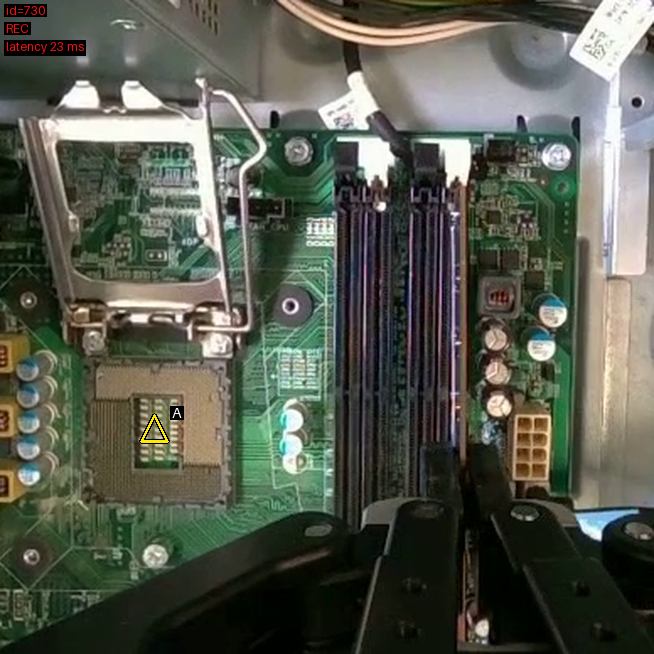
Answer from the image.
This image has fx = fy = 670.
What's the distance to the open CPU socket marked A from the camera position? 19.0 cm
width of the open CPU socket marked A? 4.0 cm
